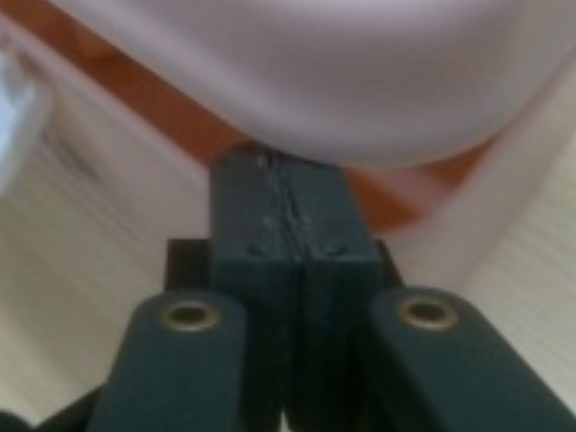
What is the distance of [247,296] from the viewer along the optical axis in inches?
3.05

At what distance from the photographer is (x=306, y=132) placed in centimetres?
8.8

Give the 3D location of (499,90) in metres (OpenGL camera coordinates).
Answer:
(0.025, 0.015, -0.088)

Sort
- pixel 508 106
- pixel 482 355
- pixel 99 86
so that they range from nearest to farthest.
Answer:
pixel 482 355, pixel 508 106, pixel 99 86

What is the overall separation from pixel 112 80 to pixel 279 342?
5.9cm

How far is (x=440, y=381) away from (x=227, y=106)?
0.146 feet

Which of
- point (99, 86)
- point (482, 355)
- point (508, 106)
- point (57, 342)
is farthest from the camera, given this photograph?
point (57, 342)

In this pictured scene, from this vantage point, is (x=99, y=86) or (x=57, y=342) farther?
(x=57, y=342)

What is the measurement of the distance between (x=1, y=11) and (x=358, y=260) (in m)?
0.097

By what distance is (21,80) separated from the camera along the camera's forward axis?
13.9 centimetres

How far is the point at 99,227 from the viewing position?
25.6 centimetres

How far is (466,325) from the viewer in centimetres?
7.2

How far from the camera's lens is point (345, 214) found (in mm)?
85

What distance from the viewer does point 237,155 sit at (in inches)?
3.78

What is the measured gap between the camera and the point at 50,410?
228 millimetres

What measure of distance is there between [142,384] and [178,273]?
0.024m

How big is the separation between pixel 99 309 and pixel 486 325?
191 millimetres

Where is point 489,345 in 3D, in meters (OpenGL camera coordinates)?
(0.018, -0.012, -0.069)

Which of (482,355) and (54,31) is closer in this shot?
(482,355)

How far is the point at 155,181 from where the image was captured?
144mm

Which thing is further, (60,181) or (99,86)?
(60,181)

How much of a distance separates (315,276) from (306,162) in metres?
0.022

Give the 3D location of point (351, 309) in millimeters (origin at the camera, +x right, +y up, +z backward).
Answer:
(6, -10, -78)
